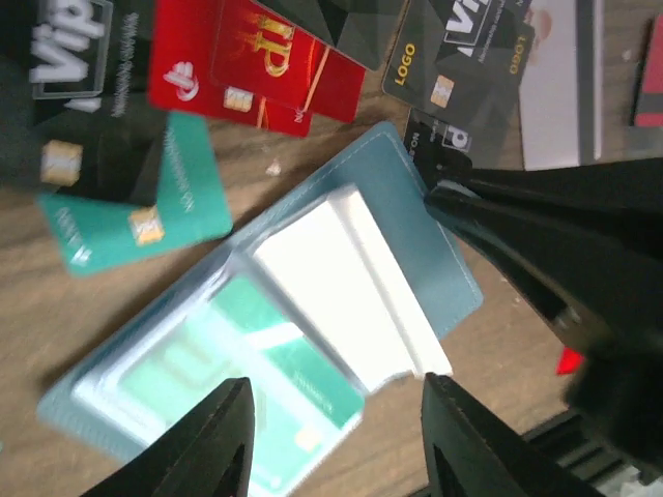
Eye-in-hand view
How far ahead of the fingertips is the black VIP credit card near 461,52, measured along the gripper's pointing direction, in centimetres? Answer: 11.2
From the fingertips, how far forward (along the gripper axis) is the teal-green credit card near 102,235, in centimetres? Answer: 4.9
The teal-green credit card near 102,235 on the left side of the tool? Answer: Yes
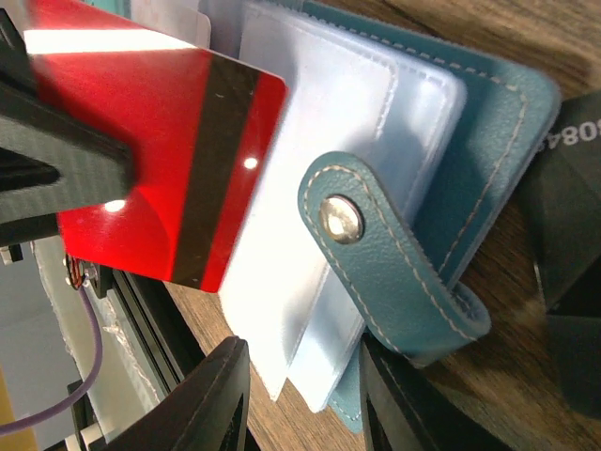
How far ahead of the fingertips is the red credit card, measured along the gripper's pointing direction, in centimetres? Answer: 1.6
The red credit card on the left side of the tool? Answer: Yes
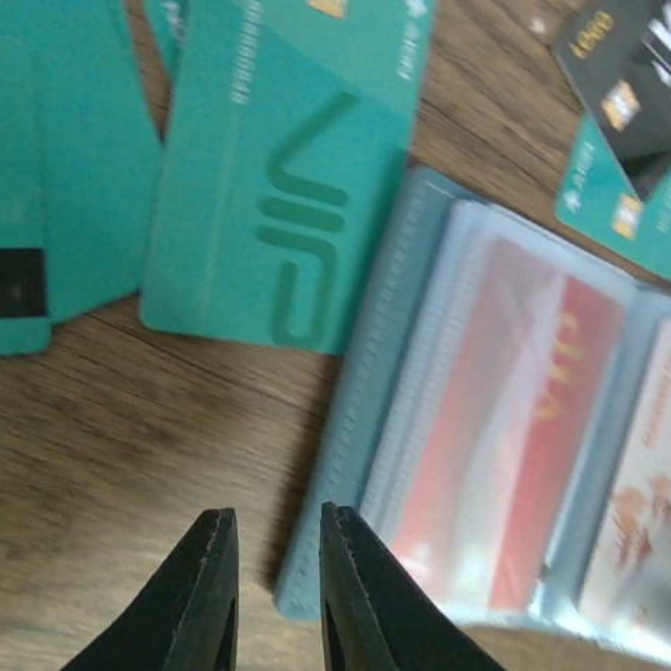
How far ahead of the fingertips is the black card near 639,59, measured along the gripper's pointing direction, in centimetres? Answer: 9.6
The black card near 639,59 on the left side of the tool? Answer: No
